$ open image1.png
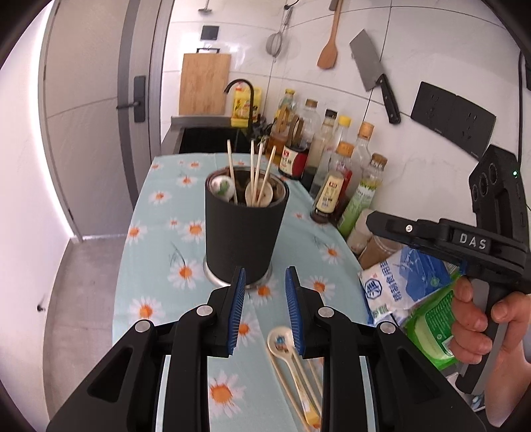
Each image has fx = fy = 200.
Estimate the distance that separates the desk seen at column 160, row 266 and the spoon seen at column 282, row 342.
23.9 cm or so.
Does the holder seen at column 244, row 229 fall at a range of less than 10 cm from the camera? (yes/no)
No.
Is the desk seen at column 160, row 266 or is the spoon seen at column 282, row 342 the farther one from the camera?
My answer is the desk.
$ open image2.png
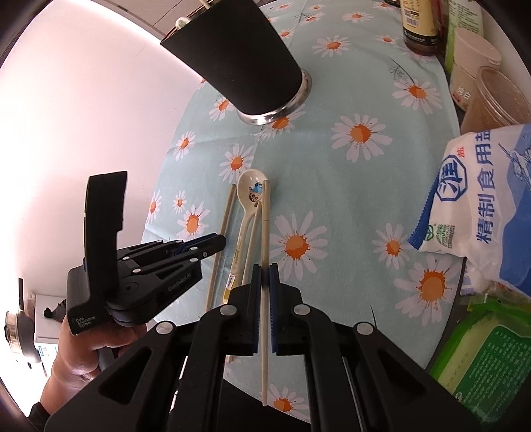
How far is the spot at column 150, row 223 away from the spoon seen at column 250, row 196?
About 23.2 cm, straight-line.
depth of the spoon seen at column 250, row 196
Its depth is about 22.9 cm.
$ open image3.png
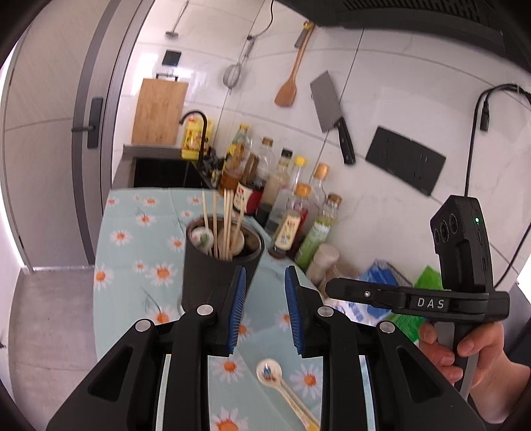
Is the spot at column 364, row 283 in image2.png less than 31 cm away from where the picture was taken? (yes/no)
Yes.
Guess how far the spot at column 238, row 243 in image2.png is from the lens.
About 21.5 cm from the camera.
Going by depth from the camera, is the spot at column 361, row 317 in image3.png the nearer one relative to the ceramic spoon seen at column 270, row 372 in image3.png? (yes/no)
No.
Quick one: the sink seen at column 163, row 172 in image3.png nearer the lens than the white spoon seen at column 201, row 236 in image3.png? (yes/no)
No.
